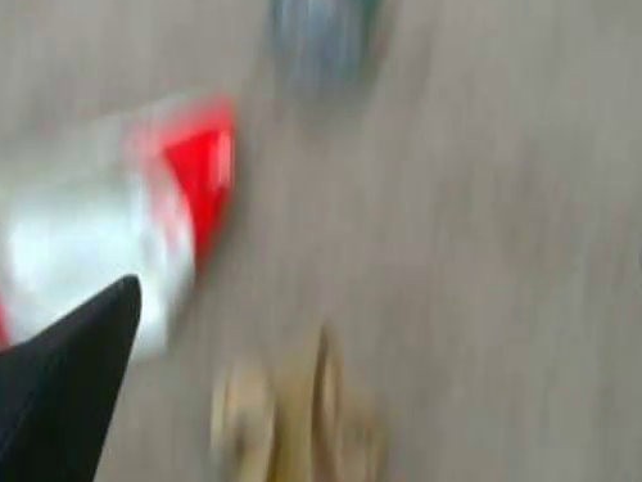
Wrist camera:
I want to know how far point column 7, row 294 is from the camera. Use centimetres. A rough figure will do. 31
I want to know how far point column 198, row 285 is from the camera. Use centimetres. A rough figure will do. 34
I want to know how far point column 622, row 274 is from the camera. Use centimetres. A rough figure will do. 34
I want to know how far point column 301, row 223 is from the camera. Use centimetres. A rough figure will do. 36
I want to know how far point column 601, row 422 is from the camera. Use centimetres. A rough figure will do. 30
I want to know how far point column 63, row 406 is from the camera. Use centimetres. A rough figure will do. 10
